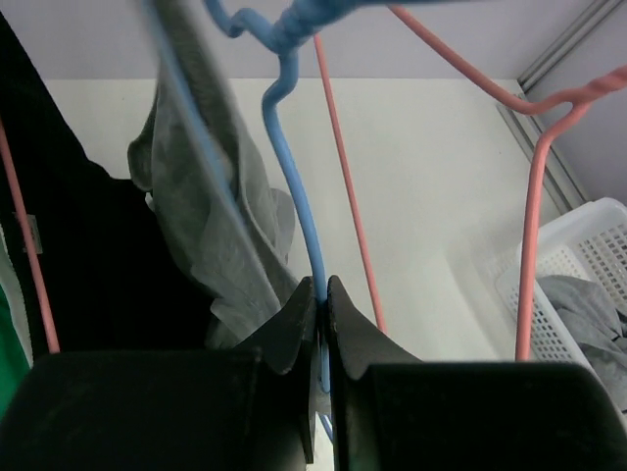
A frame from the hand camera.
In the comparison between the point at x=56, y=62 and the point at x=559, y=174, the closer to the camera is the point at x=56, y=62.
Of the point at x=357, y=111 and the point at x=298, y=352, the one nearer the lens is the point at x=298, y=352.
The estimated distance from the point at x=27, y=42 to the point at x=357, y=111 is 47.6 cm.
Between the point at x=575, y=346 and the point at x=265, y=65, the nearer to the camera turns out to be the point at x=575, y=346.
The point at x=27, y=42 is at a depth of 47.9 cm.
